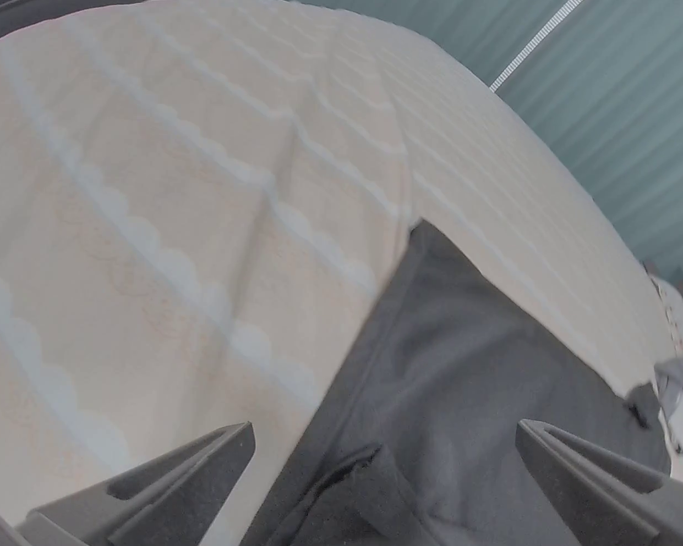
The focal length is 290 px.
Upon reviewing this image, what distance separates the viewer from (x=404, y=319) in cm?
16.9

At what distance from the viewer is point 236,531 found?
0.299ft

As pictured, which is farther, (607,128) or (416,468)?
(607,128)

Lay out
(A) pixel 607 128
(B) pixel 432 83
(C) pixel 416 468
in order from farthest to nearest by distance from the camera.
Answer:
(A) pixel 607 128, (B) pixel 432 83, (C) pixel 416 468

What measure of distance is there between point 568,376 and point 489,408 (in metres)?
0.139

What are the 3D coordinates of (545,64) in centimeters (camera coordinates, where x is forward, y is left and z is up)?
(93.3, -88.8, 98.8)

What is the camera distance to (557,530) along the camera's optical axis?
0.409 feet

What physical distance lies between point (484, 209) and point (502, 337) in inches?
6.74

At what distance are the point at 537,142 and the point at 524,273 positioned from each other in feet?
2.789

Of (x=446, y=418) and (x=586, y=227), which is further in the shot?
(x=586, y=227)

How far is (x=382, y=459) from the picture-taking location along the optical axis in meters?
0.120

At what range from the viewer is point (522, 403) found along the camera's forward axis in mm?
175

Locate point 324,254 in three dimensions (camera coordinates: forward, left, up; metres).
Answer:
(0.181, 0.011, 0.011)

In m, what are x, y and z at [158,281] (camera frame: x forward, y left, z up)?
(0.131, 0.091, -0.003)

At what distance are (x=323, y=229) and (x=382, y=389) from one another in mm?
108

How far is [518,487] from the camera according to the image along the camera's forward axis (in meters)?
0.138

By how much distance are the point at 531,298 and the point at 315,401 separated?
25.1cm

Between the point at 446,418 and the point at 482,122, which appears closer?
the point at 446,418

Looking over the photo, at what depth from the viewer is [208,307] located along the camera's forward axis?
134 millimetres

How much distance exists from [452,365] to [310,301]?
0.097 metres

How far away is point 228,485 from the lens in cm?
7.6

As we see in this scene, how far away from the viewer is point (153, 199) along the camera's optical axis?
0.151 meters

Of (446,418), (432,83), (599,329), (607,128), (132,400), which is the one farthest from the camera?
(607,128)
